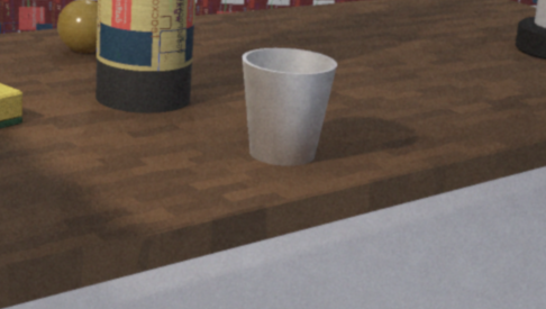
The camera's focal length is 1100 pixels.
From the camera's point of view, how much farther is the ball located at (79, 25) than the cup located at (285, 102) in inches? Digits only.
10.5

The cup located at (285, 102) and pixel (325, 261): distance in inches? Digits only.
60.0

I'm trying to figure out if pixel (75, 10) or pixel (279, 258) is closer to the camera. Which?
pixel (75, 10)

